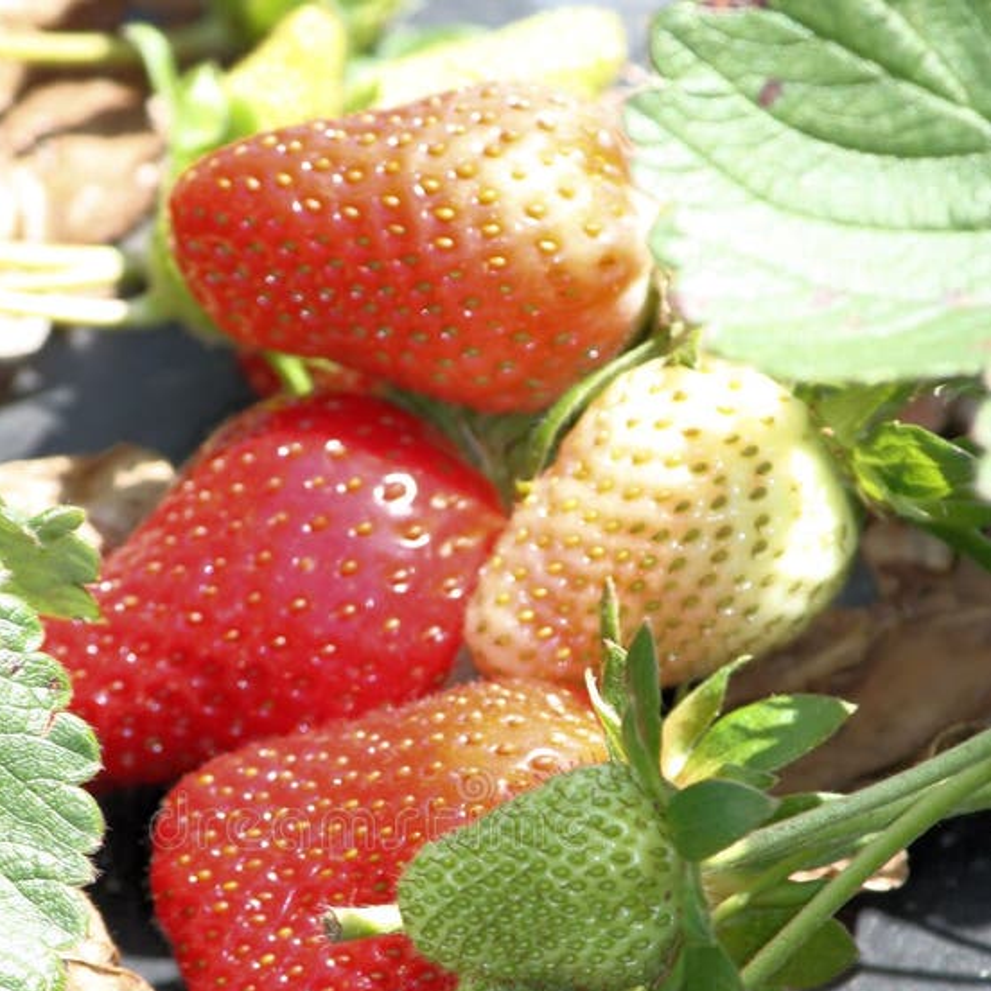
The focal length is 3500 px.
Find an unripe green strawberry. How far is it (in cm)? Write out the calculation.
Position in the image: (668, 528)
Edges: (467, 636), (823, 446)
Span in the image = sqrt((823 - 467)^2 + (636 - 446)^2) = 404 px
Real span ≈ 3.6 cm
Distance from the camera = focal length * real span / span in the image = 3500 * 3.6 / 404 = 31.2 cm
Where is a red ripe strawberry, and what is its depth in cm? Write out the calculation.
Position in the image: (426, 241)
Edges: (175, 234), (645, 248)
Span in the image = sqrt((645 - 175)^2 + (248 - 234)^2) = 470 px
Real span ≈ 4.3 cm
Distance from the camera = focal length * real span / span in the image = 3500 * 4.3 / 470 = 32.0 cm
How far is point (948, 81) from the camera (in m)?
0.26
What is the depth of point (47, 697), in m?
0.29
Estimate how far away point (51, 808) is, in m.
0.29
